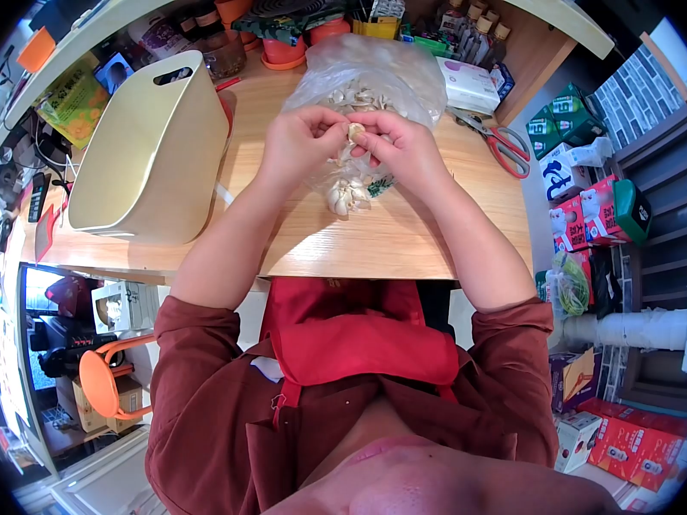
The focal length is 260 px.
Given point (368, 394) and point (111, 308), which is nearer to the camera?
point (368, 394)

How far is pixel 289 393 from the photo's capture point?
0.217 meters

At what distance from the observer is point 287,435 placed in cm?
15.4

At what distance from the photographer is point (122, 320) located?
816mm

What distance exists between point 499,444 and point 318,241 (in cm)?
30.3

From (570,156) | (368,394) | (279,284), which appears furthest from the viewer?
(570,156)

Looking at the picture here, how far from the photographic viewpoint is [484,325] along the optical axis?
293 millimetres

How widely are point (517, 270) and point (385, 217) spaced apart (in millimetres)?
188

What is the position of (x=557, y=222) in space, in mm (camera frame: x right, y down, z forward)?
(1172, -198, 1082)

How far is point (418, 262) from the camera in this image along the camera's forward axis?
13.30 inches

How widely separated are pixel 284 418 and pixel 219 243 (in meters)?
0.190

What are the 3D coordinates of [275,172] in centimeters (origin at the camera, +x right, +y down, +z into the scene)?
(-6.7, -8.4, 24.6)

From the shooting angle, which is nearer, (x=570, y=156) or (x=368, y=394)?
(x=368, y=394)

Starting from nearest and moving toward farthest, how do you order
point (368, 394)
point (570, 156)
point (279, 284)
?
point (368, 394) → point (279, 284) → point (570, 156)

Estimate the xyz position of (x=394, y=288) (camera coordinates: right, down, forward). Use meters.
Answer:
(0.125, 0.076, 0.634)

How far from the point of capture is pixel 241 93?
0.383 meters

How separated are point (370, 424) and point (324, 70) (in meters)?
0.350

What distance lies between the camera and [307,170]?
0.250 m

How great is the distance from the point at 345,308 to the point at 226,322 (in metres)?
0.351

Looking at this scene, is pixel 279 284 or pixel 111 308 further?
pixel 111 308

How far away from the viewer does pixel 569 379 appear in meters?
0.772

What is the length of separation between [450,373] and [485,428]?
0.092 metres

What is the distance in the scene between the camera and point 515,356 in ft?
0.789
